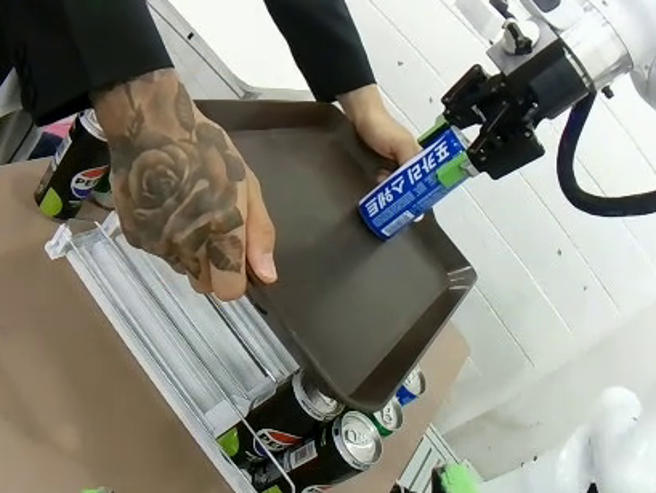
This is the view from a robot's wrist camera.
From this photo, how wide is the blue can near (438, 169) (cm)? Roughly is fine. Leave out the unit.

5

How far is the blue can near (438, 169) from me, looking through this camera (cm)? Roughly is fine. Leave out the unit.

55

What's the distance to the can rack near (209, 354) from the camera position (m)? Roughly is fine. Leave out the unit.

0.65

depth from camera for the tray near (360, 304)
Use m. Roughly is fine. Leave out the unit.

0.54

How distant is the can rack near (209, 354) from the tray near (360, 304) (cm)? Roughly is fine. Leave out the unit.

20

